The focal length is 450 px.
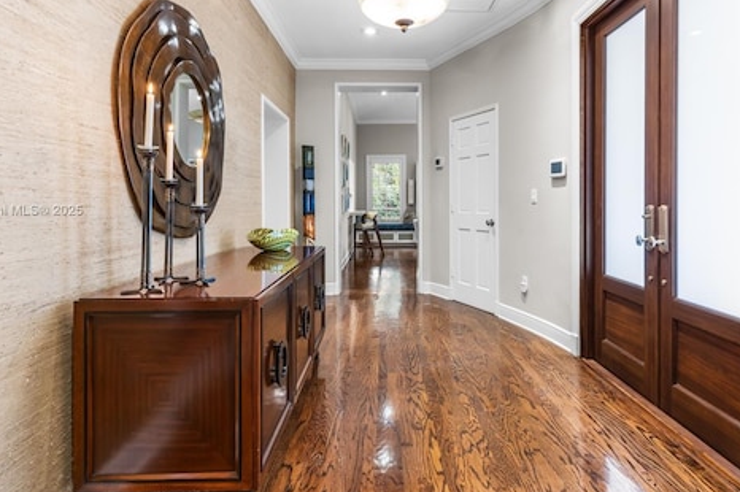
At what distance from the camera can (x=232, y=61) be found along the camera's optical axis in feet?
9.40

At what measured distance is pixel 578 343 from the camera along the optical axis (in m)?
3.09

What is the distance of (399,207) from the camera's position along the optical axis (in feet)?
33.8

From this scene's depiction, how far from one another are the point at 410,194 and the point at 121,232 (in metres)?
8.66

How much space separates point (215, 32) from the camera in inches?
101

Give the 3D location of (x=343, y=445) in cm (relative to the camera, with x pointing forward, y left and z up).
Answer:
(203, 11, -85)

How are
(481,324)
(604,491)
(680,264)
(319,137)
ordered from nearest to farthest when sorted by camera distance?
(604,491) → (680,264) → (481,324) → (319,137)

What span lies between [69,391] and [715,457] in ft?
7.91

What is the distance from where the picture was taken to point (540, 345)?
132 inches

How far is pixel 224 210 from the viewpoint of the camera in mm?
2842

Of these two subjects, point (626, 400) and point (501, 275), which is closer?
point (626, 400)

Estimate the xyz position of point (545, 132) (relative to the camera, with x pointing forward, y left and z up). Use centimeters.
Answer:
(336, -136, 88)

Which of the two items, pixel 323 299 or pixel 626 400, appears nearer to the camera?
pixel 626 400

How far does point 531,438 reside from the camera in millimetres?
2042

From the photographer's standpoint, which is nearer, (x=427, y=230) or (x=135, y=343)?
(x=135, y=343)

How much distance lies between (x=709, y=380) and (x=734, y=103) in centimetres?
118

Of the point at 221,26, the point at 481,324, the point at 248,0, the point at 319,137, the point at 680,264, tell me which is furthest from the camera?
the point at 319,137

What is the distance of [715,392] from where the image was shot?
1910 millimetres

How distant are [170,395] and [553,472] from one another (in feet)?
4.69

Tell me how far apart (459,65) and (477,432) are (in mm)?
3685

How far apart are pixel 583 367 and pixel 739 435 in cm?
113

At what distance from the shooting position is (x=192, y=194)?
220 centimetres

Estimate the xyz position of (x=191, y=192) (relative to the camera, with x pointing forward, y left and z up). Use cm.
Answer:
(218, 85, 26)
